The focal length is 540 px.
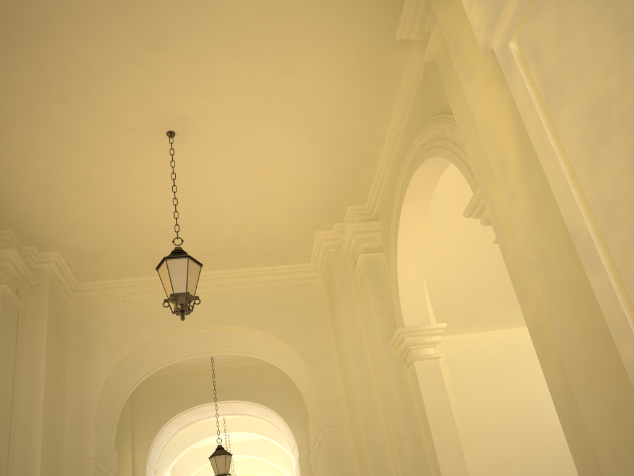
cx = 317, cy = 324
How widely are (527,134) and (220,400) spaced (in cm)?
1144

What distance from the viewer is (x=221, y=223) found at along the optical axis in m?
8.46

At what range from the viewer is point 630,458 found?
8.33 feet

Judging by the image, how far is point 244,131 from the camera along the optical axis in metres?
6.80

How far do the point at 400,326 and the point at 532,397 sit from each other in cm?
840

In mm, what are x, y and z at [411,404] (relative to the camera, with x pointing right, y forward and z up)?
(1285, 7377, -1085)

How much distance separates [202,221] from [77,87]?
2809 mm

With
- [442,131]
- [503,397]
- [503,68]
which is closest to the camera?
[503,68]

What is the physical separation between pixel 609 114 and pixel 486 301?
38.7 feet

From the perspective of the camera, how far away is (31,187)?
23.3 feet

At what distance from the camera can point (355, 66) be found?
6176 mm

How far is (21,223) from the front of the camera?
7.71 meters

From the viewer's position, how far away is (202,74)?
5949 millimetres

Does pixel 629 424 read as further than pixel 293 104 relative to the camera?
No

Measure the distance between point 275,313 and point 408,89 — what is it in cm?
454

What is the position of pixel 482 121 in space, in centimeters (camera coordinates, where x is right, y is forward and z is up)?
(110, 359, 134)

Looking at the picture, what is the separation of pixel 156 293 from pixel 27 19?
16.6ft

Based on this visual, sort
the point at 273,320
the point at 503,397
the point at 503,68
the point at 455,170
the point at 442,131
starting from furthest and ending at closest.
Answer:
the point at 503,397 > the point at 273,320 > the point at 455,170 > the point at 442,131 > the point at 503,68

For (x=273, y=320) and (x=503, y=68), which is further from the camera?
(x=273, y=320)

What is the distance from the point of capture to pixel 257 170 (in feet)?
24.6

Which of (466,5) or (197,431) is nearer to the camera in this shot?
(466,5)

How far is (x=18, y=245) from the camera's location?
8.06m

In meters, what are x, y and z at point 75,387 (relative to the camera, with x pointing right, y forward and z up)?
(-3.92, 8.79, -1.01)
